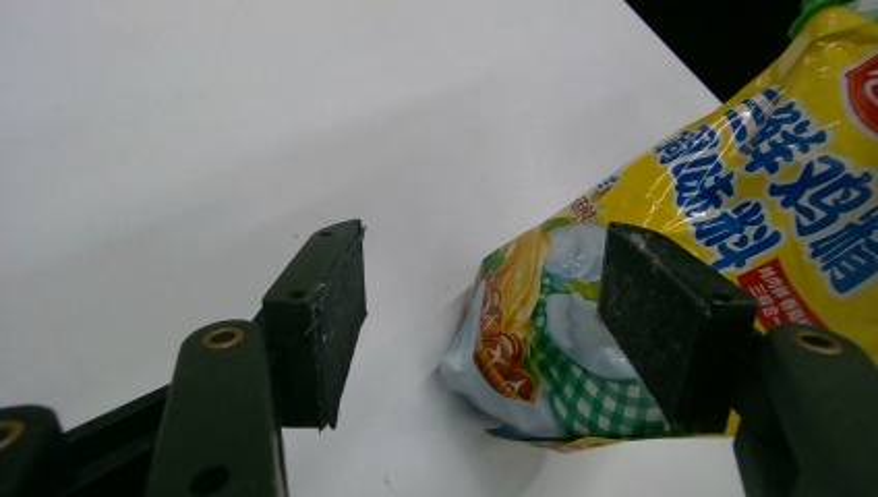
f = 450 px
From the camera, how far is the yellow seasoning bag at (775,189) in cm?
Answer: 14.0 centimeters
